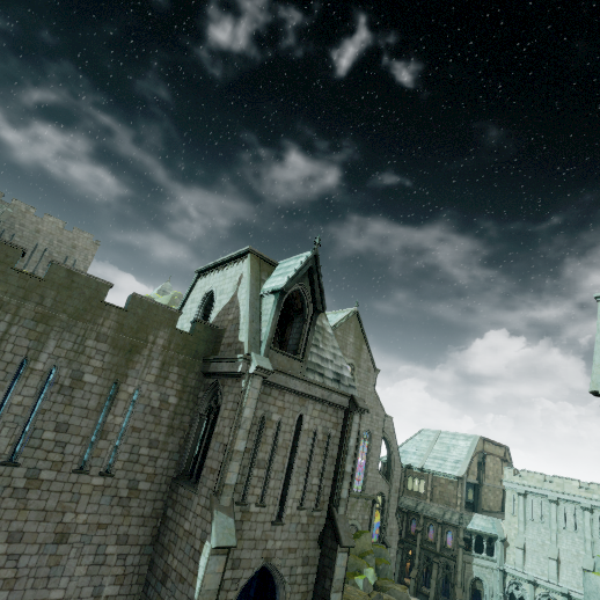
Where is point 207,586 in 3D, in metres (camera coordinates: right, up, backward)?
(-3.13, -9.84, -12.74)

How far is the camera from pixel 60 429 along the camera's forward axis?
47.5ft

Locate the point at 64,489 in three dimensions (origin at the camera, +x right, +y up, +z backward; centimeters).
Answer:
(-879, -711, -1422)

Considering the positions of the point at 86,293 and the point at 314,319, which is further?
the point at 314,319

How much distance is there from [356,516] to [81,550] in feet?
107

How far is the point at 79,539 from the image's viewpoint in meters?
14.1

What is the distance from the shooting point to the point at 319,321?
69.9ft

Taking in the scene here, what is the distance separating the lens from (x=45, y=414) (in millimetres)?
14255

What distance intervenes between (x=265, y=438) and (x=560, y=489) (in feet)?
141

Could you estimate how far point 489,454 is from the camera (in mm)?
52448

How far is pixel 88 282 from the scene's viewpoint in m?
15.8

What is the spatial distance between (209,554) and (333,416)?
8.29m

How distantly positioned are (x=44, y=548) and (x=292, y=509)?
927cm

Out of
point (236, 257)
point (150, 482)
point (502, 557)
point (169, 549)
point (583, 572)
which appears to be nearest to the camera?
point (169, 549)

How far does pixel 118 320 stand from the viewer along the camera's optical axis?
16.3m

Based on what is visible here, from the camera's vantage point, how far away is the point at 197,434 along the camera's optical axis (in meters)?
17.1

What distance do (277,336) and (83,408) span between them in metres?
12.7

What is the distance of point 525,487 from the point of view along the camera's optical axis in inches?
1713

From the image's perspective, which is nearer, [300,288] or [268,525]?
[268,525]

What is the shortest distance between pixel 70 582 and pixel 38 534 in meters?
2.12

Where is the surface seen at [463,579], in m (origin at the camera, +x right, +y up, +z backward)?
(19.07, -32.51, -41.72)

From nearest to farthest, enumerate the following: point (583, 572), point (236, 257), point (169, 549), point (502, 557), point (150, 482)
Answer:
1. point (169, 549)
2. point (150, 482)
3. point (236, 257)
4. point (583, 572)
5. point (502, 557)

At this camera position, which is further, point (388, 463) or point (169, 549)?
point (388, 463)
